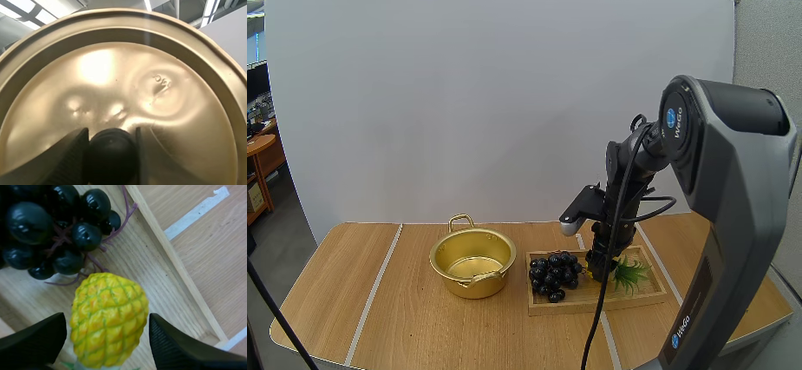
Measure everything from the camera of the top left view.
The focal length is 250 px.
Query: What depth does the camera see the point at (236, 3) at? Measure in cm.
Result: 345.3cm
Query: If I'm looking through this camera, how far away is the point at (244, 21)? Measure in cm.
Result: 51.3cm
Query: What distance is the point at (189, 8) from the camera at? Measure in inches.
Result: 133.7in
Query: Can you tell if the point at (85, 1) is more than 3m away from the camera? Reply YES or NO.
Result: NO
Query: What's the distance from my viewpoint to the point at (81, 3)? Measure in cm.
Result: 231.1cm
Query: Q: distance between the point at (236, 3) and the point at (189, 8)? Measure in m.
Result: 0.724m
